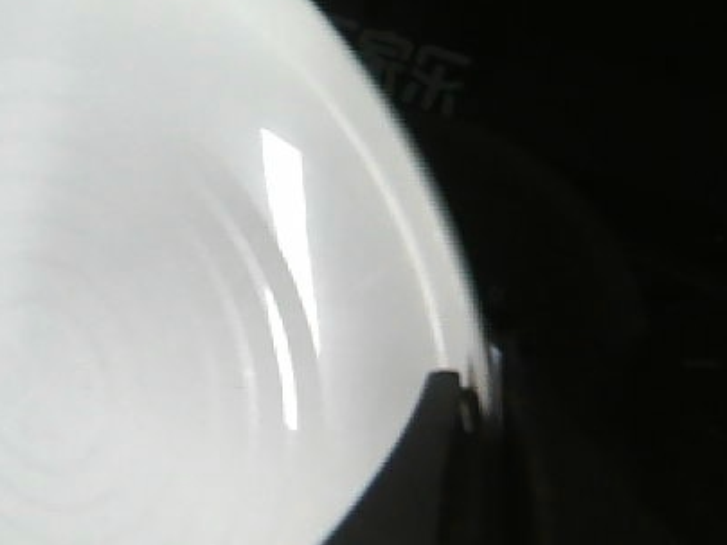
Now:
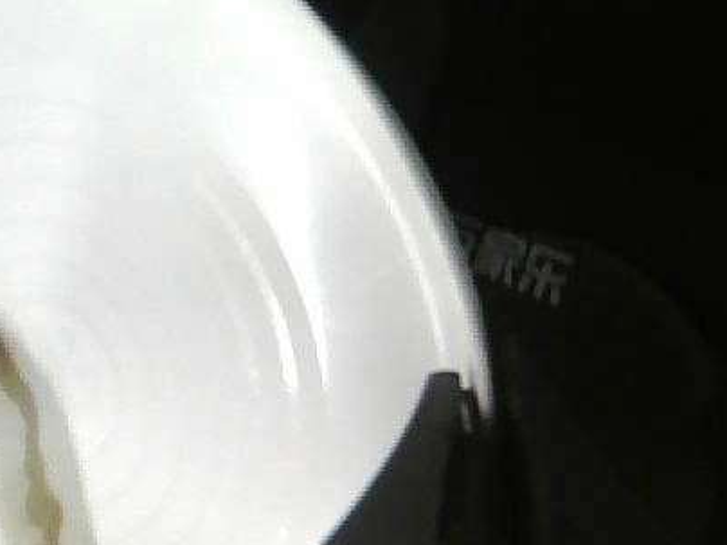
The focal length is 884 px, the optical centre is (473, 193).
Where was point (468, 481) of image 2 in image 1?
on the gripper
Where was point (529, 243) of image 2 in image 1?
[418, 45]
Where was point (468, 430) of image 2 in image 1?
on the gripper
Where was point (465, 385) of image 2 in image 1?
on the gripper
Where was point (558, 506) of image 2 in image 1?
on the gripper
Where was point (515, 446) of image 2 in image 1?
on the gripper
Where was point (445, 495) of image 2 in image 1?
on the gripper
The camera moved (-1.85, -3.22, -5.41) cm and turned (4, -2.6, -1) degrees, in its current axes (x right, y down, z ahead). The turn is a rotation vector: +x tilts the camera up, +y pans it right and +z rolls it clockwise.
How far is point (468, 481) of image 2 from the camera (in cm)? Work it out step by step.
In image 1: it moves with the camera, so can't triangulate
Estimated depth: about 8.6 cm
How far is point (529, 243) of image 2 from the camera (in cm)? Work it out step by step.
In image 1: (418, 45)
Lens distortion: small
Without the rotation = (418, 45) rotated by (-4, 2.6, 1) degrees = (461, 107)
Shift in y = 107 - 243 = -136 px
Pixels from centre = 107 - 193 = -86 px
Depth = (focal length * move down - pixels from centre * move ahead) / shift = (884 * (-3.22) - (-86) * (-5.41)) / (-136) = (-2846.48 - 465.26) / (-136) = -3311.74 / (-136) = 24.4 cm
